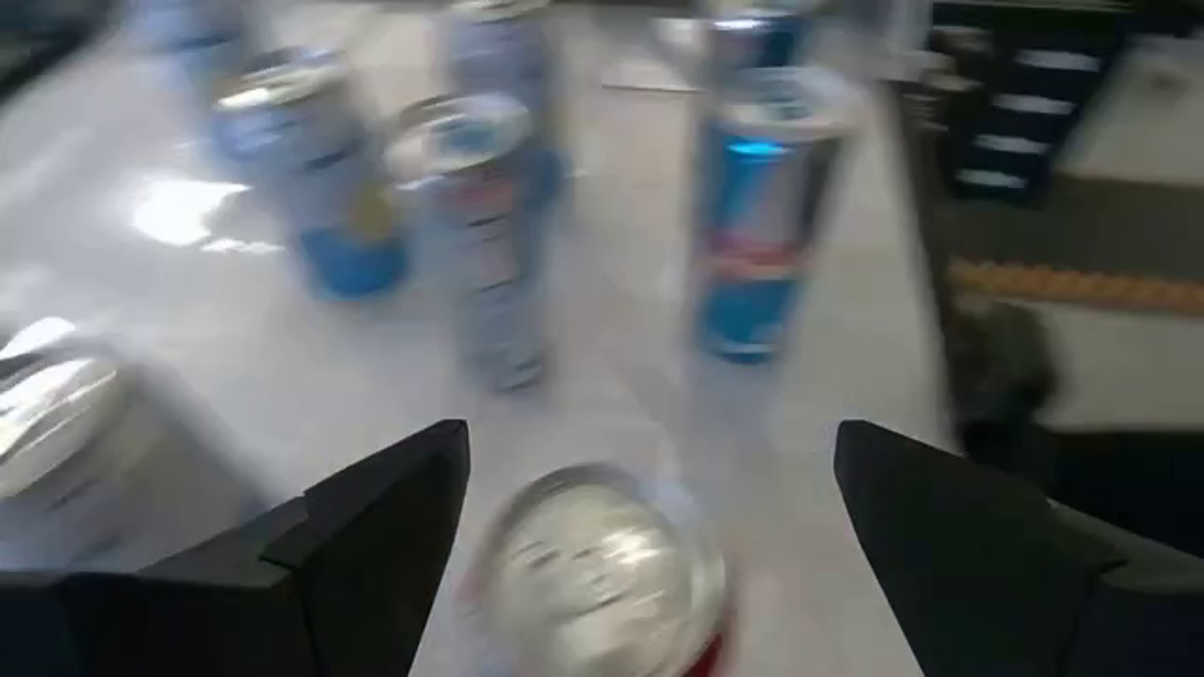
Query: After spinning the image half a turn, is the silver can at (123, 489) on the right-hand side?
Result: yes
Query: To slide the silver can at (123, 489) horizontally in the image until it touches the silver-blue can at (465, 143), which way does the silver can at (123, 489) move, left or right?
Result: right
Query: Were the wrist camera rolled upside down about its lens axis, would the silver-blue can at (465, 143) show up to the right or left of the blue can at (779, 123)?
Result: right
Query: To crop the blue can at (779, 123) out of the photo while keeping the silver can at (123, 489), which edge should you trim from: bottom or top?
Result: top
